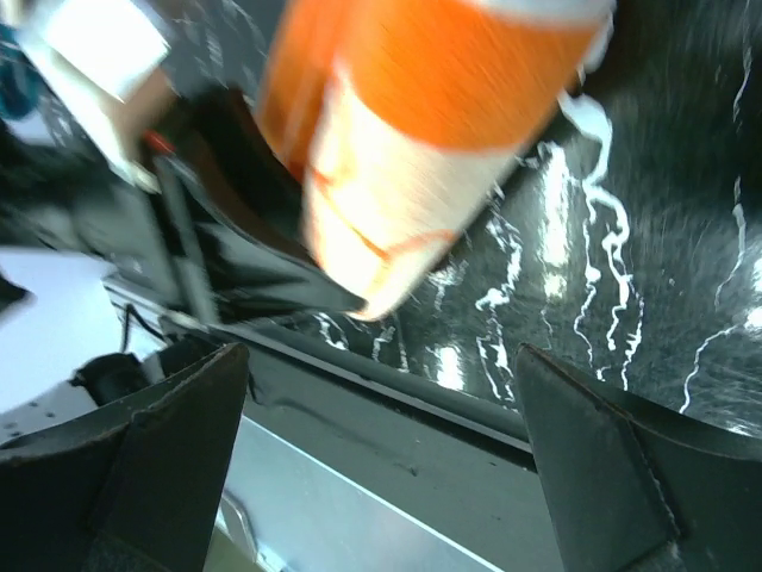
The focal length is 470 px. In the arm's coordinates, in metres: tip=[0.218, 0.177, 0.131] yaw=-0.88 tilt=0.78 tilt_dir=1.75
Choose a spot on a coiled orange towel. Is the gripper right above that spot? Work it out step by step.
Coiled orange towel: at (435, 89)
Where the gripper would land: (543, 237)
Offset right in the picture ≈ -0.020 m
Offset up in the picture ≈ 0.072 m
Picture right, in the arm's axes = (cos(yaw), sin(yaw)) = (cos(-0.88), sin(-0.88)) = (0.637, -0.771)
Picture up, in the arm's axes = (-sin(yaw), cos(yaw)) = (0.771, 0.637)
Move = offset right × picture right + offset up × picture up = -0.020 × (0.637, -0.771) + 0.072 × (0.771, 0.637) = (0.043, 0.061) m
Goal = tip + move = (0.218, 0.177) + (0.043, 0.061) = (0.261, 0.238) m
Distance to move = √(0.043² + 0.061²) = 0.075 m
Lined up (within 0.02 m)? 0.075 ≥ 0.02, so no
